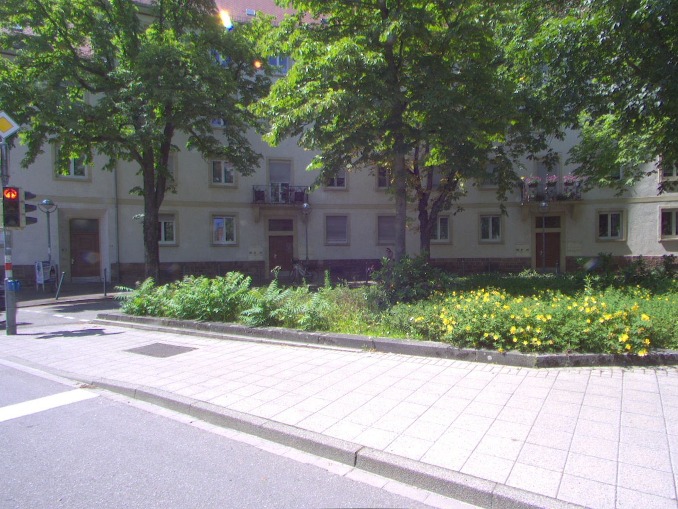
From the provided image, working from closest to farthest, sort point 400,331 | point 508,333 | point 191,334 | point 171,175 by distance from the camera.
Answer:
point 508,333 < point 400,331 < point 191,334 < point 171,175

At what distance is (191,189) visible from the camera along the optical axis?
73.6 feet

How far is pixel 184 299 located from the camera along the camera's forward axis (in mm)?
9396

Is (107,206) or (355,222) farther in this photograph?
(355,222)

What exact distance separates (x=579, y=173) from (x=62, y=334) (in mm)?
20318

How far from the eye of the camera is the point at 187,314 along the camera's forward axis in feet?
29.3

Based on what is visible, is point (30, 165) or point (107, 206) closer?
point (30, 165)

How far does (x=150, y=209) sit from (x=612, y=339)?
17916mm

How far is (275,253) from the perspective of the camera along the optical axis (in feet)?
77.8

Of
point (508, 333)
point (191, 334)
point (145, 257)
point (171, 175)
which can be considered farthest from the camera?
point (145, 257)

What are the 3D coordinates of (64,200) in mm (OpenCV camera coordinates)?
(-12811, -2407, 20306)

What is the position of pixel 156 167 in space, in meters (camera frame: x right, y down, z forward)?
(-7.91, -3.63, 18.65)

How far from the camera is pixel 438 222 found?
2437 centimetres

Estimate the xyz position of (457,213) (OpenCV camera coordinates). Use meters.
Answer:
(6.90, -2.32, 23.98)

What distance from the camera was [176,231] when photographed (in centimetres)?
2234

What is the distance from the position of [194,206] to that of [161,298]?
13.9 metres

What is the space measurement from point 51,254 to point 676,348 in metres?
20.9

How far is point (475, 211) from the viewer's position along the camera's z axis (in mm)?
23830

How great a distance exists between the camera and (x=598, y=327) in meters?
4.76

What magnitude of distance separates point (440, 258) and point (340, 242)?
597 cm

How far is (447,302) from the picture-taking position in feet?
20.2

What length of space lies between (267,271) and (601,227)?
70.4 ft

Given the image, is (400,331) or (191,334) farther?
(191,334)
